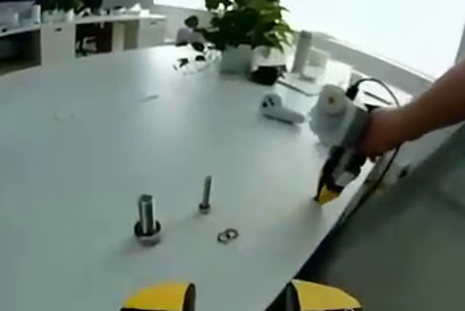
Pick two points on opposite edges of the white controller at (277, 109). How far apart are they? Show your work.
Real size ≈ 11.0 cm
Opposite edges: (263, 98), (293, 123)
Size in the image = √((293 - 263)² + (123 - 98)²) = 39 px
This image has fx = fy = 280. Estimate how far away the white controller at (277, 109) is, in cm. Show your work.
Distance = focal length × real size / size in the image = 280 × 11.0 / 39 = 79.0 cm
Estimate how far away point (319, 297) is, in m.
0.092
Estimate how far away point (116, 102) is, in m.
0.702
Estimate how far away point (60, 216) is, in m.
0.345
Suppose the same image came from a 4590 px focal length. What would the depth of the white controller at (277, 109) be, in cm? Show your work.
Distance = focal length × real size / size in the image = 4590 × 11.0 / 39 = 1294.6 cm
